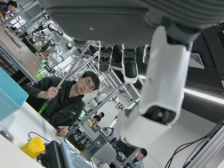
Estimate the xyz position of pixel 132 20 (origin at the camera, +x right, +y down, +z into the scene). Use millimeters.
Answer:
(11, -35, 90)

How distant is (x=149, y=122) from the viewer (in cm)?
8.8

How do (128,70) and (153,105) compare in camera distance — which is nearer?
(153,105)

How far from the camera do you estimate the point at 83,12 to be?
0.272ft

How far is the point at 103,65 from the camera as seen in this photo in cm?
25.8

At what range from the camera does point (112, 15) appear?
0.280 ft

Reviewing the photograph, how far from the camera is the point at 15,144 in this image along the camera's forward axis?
0.632 metres

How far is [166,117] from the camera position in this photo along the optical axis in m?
0.086

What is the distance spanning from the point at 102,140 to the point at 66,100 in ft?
1.743

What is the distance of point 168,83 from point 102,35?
2.11 inches

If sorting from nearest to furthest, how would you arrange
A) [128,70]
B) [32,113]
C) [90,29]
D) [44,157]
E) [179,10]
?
[179,10] → [90,29] → [128,70] → [44,157] → [32,113]

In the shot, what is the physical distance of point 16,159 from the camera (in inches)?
16.74

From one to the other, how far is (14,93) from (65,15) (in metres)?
0.860

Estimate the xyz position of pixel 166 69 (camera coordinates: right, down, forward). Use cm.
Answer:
(2.8, -0.7, 8.3)

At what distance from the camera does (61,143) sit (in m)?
0.798

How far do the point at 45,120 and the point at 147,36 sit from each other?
3.863ft

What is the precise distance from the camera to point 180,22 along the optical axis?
76mm

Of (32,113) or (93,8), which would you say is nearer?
(93,8)

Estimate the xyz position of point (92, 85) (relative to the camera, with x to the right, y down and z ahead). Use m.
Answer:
(-0.176, 0.019, 1.402)

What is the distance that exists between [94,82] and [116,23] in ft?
4.344

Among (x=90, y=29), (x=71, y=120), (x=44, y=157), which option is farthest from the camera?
(x=71, y=120)

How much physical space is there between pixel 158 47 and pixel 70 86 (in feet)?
4.728

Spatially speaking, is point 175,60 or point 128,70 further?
point 128,70
